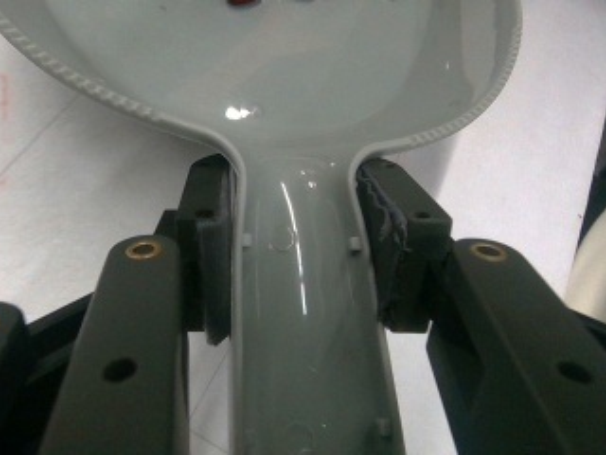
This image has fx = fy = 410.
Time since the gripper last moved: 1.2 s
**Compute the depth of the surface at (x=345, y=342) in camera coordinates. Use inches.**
~3.3 inches.

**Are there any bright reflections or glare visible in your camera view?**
Yes, there are bright white glints of light on the glossy grey-green plastic.

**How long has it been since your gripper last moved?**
1.2 seconds

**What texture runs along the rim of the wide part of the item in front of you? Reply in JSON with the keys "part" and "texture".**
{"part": "rim", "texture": "fine ridges"}

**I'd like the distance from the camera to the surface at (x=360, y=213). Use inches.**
~3.8 inches.

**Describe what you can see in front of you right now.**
Two dark gripper fingers are on either side of the handle of a glossy grey-green plastic object, which widens into a shallow, scoop-like part at the top. Part of something small and reddish is visible in the wide part at the top edge. The surface underneath is whitish, with a few faint lines.

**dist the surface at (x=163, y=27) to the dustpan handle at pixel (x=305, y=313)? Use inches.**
~4.0 inches.

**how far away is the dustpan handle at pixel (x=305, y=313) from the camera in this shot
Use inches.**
~3.3 inches.

